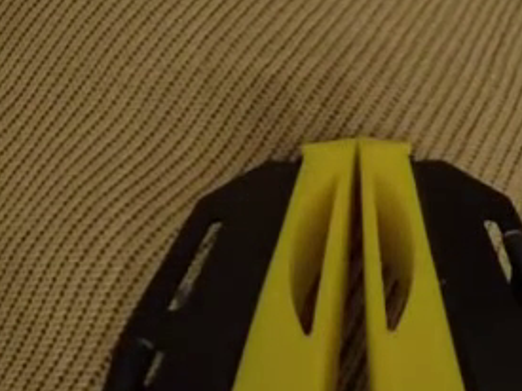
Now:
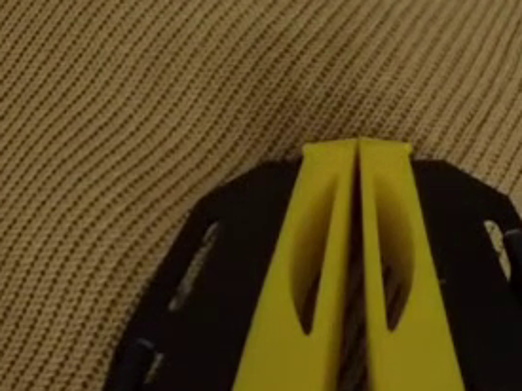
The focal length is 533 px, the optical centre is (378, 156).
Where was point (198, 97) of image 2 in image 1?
[201, 112]
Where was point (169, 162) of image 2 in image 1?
[175, 173]
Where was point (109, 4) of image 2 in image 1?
[114, 28]
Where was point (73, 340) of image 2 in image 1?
[85, 342]
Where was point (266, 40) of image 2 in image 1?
[264, 58]
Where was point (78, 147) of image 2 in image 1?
[88, 160]
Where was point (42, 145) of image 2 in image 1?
[54, 159]
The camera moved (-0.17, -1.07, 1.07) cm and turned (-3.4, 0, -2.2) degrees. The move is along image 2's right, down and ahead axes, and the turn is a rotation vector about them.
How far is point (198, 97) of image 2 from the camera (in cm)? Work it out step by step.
In image 1: (201, 112)
Lens distortion: too large to triangulate
Depth ≈ 21.1 cm
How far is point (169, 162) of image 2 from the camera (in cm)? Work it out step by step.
In image 1: (175, 173)
Lens distortion: too large to triangulate
Depth ≈ 19.7 cm
